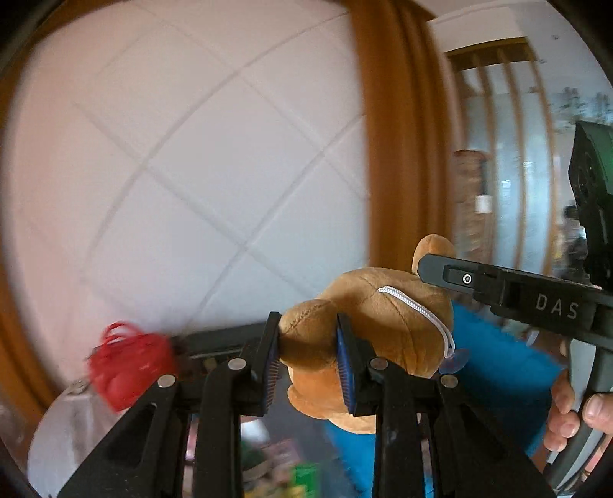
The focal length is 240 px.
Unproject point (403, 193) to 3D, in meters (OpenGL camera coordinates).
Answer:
(0.359, 0.239, -0.788)

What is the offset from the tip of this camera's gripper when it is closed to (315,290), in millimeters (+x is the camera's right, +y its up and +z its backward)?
(38, -82, -738)

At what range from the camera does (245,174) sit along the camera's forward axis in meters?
0.67

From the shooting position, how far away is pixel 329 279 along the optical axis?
88.4 cm

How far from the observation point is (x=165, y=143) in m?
0.54

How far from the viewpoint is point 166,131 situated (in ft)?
1.73

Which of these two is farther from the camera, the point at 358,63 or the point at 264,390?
the point at 358,63

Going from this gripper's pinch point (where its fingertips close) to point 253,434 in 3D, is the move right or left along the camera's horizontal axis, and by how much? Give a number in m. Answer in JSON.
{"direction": "left", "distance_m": 0.118}

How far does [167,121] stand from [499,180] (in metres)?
1.67

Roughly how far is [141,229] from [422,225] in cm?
98.3

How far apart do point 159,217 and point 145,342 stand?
358 mm

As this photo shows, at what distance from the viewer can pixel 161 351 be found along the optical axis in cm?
52.0

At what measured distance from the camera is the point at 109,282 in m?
0.55

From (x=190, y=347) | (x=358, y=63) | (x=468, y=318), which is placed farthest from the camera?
(x=358, y=63)

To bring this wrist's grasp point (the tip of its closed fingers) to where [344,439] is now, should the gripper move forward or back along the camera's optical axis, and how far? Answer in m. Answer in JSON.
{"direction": "forward", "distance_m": 0.234}

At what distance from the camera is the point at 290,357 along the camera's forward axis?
0.10 metres

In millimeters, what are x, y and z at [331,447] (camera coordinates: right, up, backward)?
(64, -460, -440)

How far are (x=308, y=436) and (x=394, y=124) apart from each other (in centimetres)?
102.6

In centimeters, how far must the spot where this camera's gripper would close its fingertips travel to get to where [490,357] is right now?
56.5

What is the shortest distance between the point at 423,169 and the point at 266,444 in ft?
3.33

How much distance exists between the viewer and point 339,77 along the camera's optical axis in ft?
2.30

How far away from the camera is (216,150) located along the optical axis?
611 mm

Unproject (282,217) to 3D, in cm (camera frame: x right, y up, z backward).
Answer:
(-7.2, 13.2, -75.1)

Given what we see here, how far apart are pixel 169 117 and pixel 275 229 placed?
49.8 cm

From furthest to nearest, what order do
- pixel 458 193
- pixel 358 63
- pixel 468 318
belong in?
pixel 458 193
pixel 358 63
pixel 468 318

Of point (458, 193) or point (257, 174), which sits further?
point (458, 193)

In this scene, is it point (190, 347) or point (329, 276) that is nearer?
point (190, 347)
